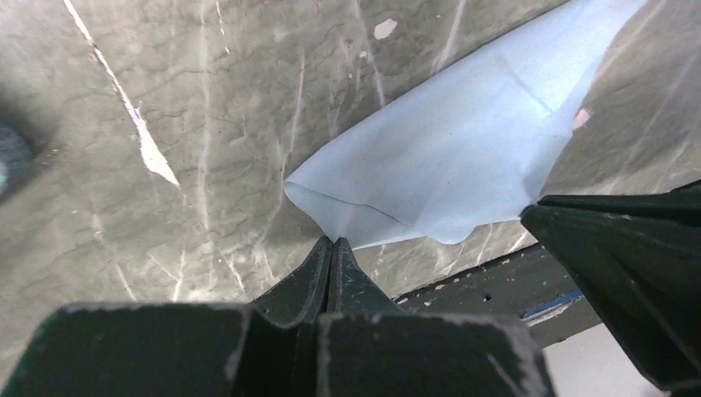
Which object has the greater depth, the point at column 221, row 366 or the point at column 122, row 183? point at column 122, row 183
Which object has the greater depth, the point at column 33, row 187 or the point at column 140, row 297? point at column 140, row 297
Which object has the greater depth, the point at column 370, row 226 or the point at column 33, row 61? point at column 370, row 226
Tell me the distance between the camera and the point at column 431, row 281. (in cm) 19.6
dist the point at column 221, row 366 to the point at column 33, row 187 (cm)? 12.4
